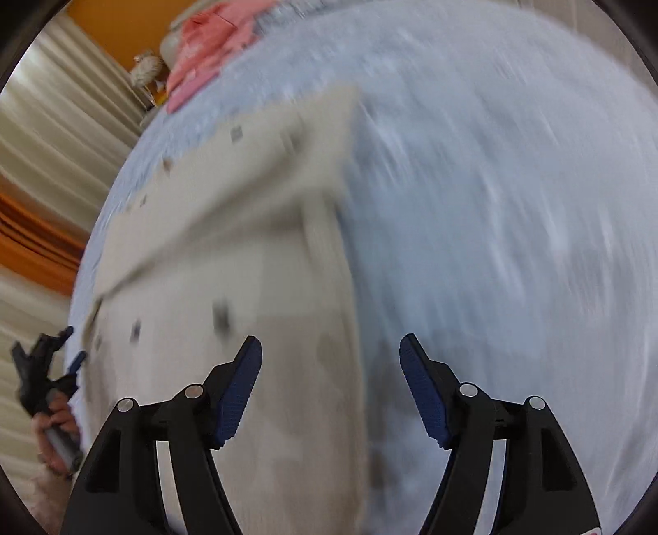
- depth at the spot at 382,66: 257 millimeters
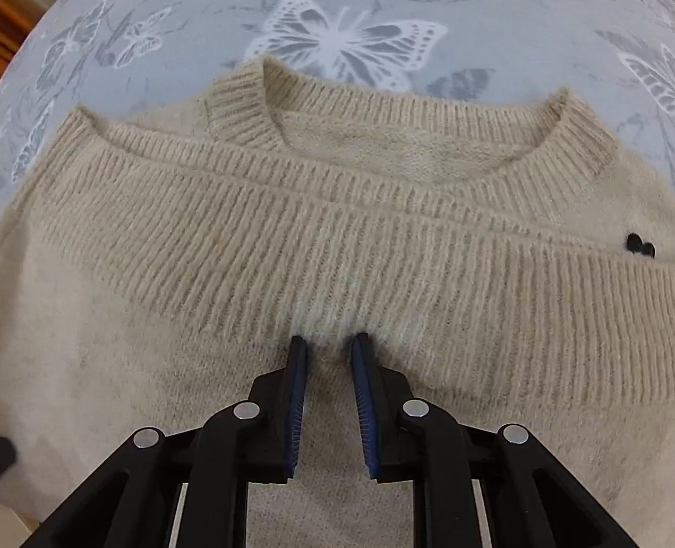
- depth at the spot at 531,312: 100 millimeters
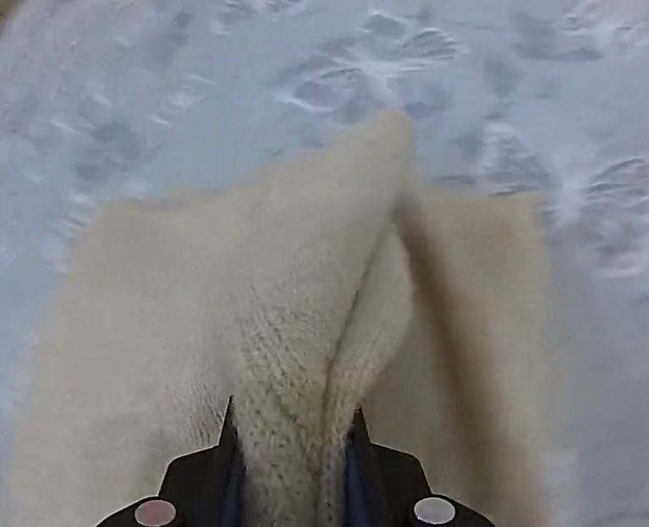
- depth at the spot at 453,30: 348 millimeters
